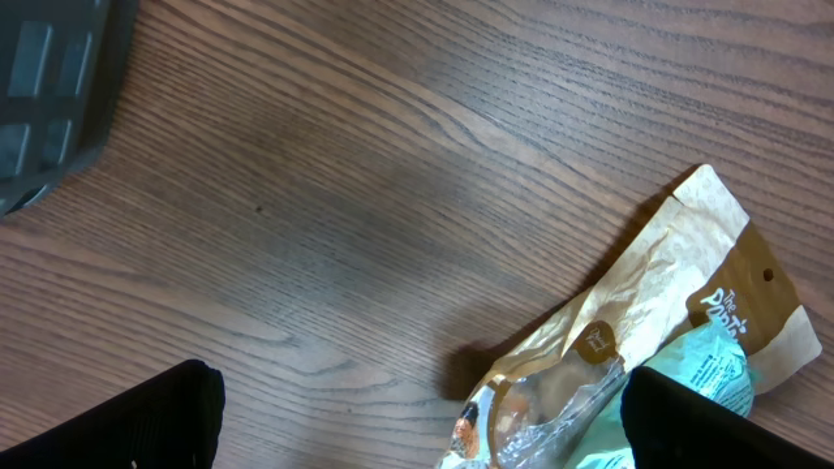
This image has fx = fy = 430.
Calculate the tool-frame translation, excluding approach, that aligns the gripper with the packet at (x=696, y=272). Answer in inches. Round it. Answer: 6 right; 2 down
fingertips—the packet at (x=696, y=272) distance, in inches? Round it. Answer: 8
